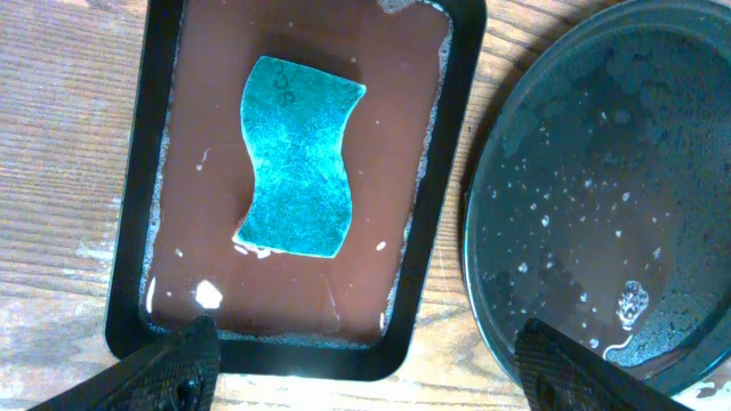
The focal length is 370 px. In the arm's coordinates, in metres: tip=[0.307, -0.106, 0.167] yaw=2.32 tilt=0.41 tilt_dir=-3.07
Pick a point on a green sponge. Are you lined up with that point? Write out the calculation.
Green sponge: pixel (298, 102)
Spot straight below the gripper: (306, 227)
Offset right in the image ≈ -0.003 m
Offset up in the image ≈ 0.077 m
Image right, in the arm's axes = (cos(yaw), sin(yaw)) = (cos(2.32), sin(2.32)) = (-0.681, 0.732)
Image up, in the arm's axes = (-sin(yaw), cos(yaw)) = (-0.732, -0.681)
Move = offset right * image right + offset up * image up = -0.003 * (-0.681, 0.732) + 0.077 * (-0.732, -0.681) = (-0.054, -0.055) m
Goal = tip + move = (0.307, -0.106) + (-0.054, -0.055) = (0.253, -0.161) m
Length of the move = sqrt((-0.054)^2 + (-0.055)^2) = 0.077 m
Lined up (within 0.02 m)? 0.077 >= 0.02, so no
